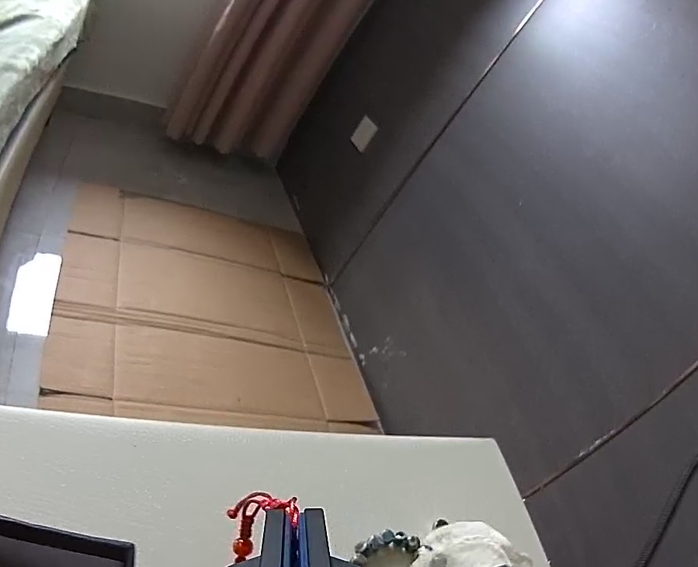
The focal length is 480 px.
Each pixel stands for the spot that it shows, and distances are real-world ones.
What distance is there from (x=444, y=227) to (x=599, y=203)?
0.350 m

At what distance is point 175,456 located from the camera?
8.33 inches

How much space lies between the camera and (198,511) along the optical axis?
19.6 cm

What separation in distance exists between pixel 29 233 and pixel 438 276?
868mm

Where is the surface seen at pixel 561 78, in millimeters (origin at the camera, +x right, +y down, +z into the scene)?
(414, -419, 809)

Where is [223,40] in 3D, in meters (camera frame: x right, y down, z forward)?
(-0.332, -0.737, 1.253)

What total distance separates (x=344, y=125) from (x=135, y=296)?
82.9cm

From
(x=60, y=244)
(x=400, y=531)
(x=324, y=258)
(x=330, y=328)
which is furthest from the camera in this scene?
(x=324, y=258)

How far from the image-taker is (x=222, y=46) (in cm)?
126.7

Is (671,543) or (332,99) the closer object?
(671,543)

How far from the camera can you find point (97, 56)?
1.261 m

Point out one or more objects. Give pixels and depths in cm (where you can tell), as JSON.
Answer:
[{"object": "red cord bracelet", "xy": [259, 502]}, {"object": "floor", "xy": [11, 361], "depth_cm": 62.7}]

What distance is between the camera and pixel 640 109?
0.666m

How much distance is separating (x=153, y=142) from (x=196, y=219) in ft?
1.421

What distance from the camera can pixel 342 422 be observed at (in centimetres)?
93.4

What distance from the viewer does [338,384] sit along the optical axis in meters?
1.013

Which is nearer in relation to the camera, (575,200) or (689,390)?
(689,390)

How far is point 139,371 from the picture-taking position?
76.1 cm
